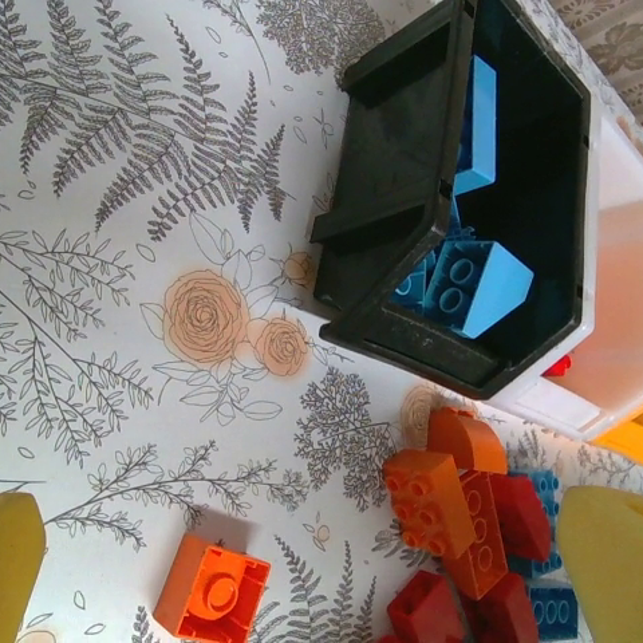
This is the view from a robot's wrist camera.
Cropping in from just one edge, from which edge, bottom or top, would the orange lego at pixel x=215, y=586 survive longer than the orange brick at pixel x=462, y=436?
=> top
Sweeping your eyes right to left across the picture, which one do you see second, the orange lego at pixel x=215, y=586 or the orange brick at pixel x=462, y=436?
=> the orange lego
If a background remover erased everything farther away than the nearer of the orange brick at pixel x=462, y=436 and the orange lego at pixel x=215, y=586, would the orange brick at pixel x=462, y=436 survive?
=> no
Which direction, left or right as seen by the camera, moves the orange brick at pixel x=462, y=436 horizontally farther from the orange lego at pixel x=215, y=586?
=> right
